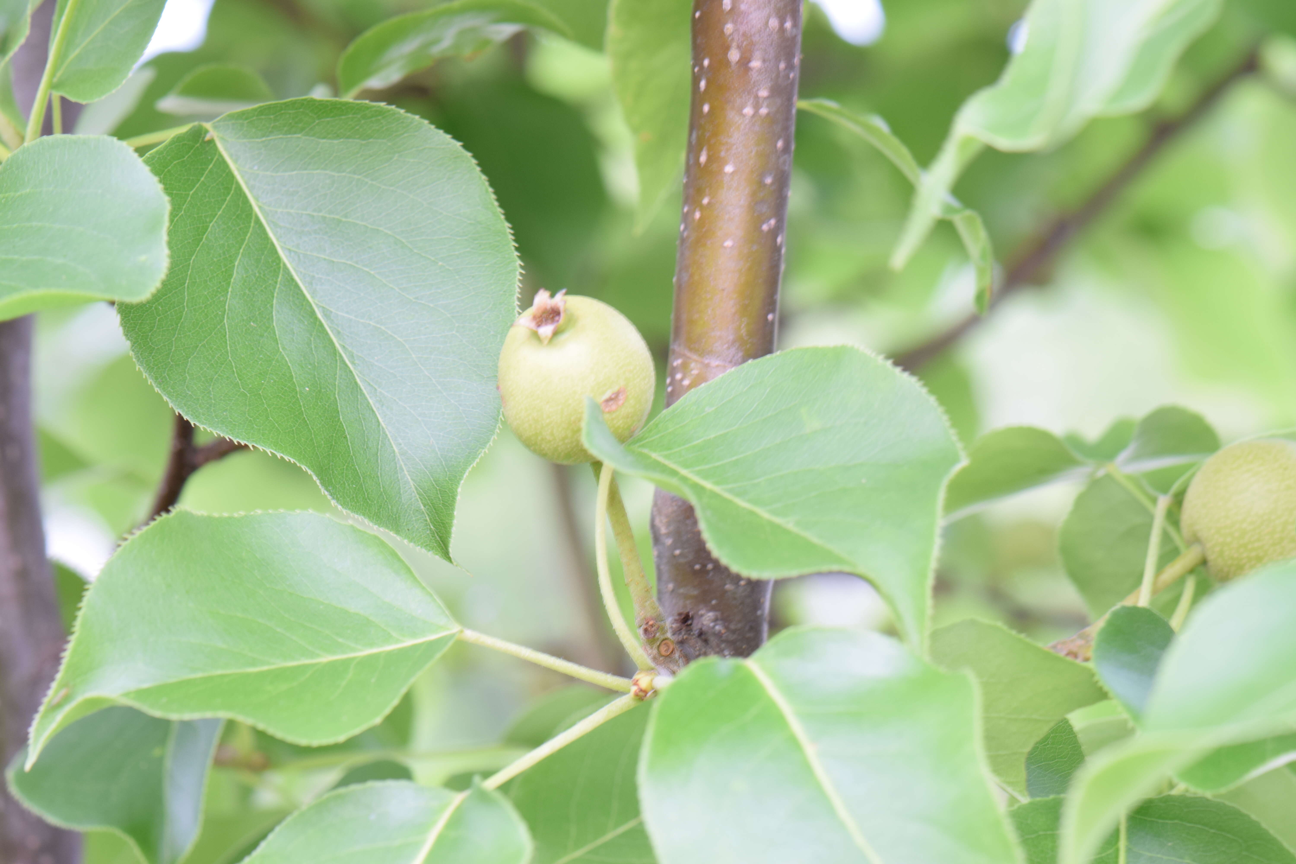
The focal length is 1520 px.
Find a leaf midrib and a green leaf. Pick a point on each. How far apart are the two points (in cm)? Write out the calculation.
Leaf midrib: at (328, 328), depth ≈ 26.4 cm
Green leaf: at (336, 301), depth ≈ 26.6 cm
Gap in the image plane ≈ 0.5 cm
Depth gap = 26.6 − 26.4 = 0.2 cm
Distance = √(gap in the image plane² + depth gap²) = √(0.5² + 0.2²) = 0.5 cm
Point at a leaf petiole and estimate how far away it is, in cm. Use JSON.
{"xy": [548, 661], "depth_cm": 25.3}
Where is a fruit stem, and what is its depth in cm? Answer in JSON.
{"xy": [607, 574], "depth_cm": 26.2}
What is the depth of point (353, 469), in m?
0.259
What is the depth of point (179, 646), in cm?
24.1
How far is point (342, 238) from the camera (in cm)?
27.1
